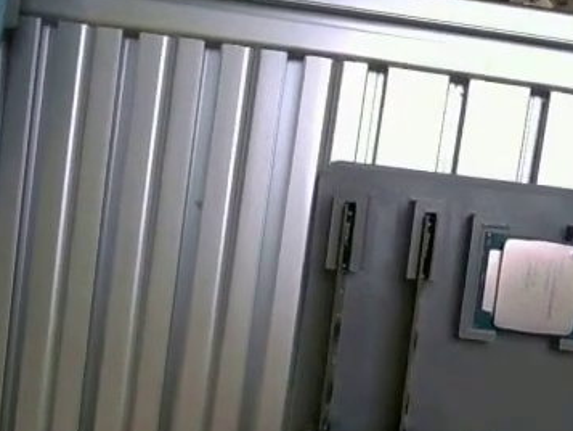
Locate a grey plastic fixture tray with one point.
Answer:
(x=549, y=407)
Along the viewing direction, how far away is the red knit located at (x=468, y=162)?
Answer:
can't see any red knit
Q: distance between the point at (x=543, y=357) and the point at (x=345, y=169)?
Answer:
roughly 0.131 metres
